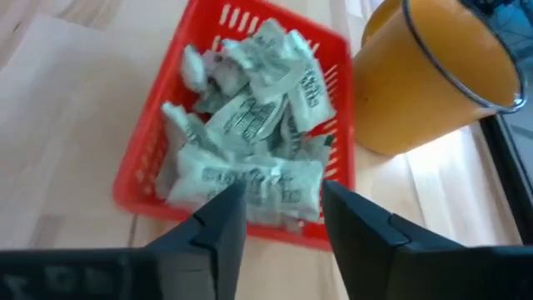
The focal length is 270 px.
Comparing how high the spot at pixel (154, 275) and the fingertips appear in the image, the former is lower.
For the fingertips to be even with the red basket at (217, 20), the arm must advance 9.8 cm.
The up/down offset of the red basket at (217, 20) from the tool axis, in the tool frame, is 7.2 cm up.
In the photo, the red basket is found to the left of the gripper.
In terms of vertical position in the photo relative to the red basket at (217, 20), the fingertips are further down.
